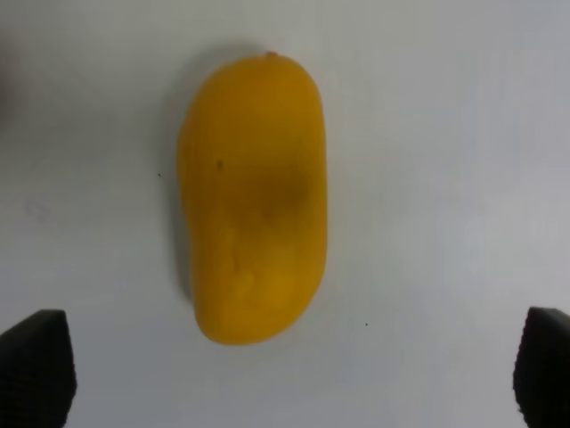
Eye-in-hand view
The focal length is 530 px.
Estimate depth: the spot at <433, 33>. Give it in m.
About 0.226 m.
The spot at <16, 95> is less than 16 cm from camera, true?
nope
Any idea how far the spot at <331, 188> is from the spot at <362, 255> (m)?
Roughly 0.033 m in a straight line.
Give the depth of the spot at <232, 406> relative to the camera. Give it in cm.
That's 25.1 cm.
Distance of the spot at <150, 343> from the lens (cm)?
Approximately 24.4 cm.
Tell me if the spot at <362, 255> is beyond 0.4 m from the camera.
nope
